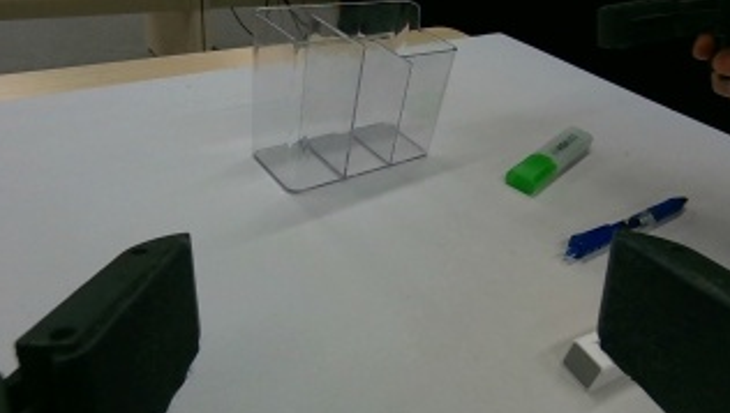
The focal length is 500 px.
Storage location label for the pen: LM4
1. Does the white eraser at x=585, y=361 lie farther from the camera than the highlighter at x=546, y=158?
no
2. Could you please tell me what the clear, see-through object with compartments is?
A clear plastic organizer
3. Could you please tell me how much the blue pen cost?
I can't tell the pen's price from the photo.
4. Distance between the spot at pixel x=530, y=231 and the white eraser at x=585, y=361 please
11.7 centimeters
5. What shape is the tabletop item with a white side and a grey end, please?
A rectangular block
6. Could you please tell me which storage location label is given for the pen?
LM4
